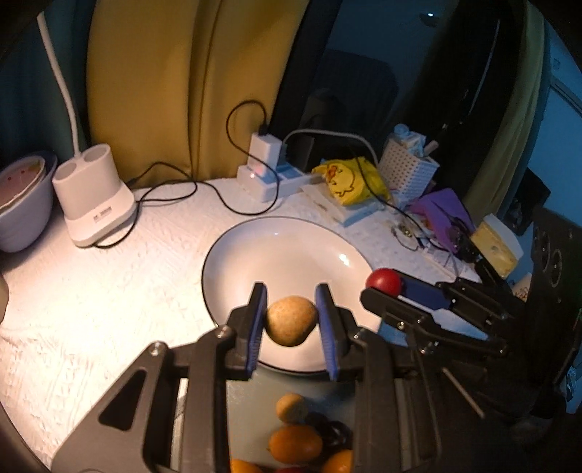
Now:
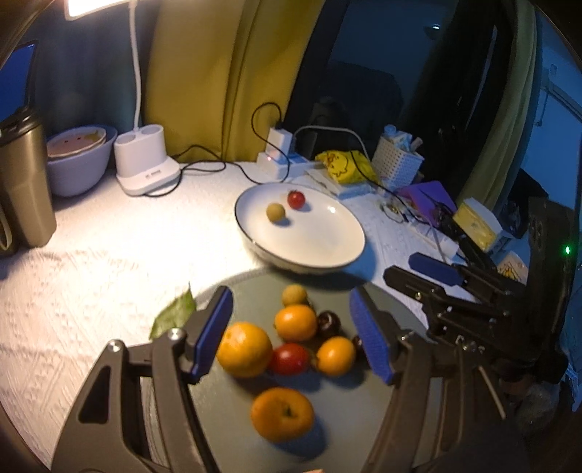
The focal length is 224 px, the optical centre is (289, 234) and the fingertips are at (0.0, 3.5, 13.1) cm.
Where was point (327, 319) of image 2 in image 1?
[334, 435]
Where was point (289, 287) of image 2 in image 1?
[284, 397]
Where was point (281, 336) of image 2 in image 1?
[280, 460]
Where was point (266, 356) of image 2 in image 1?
out of view
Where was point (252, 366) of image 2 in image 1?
out of view
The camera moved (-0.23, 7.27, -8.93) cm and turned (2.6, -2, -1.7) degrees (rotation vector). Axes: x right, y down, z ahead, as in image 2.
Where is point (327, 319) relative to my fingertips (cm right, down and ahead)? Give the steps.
In image 1: (334, 435)
Lens distortion: too large to triangulate
Depth ≈ 19.0 cm
Right of the camera ≈ 3.4 cm
Down from the camera ≈ 7.6 cm
From the fingertips = (right, down, depth) − fingertips = (3.4, 7.6, 19.0) − (0.0, 3.5, 13.1) = (3.4, 4.1, 5.9) cm
Is that point where the fingertips would close? no
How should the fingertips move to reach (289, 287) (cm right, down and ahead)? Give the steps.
In image 1: (284, 397)
Lens distortion: too large to triangulate
Depth ≈ 20.9 cm
Right of the camera = (x − centre x) × depth / focal length = (289 − 289) × 20.9 / 224 = 0.0 cm
Down from the camera = (y − centre y) × depth / focal length = (287 − 234) × 20.9 / 224 = 4.9 cm
From the fingertips = (right, down, depth) − fingertips = (0.0, 4.9, 20.9) − (0.0, 3.5, 13.1) = (0.0, 1.4, 7.8) cm
Is that point where the fingertips would close? no
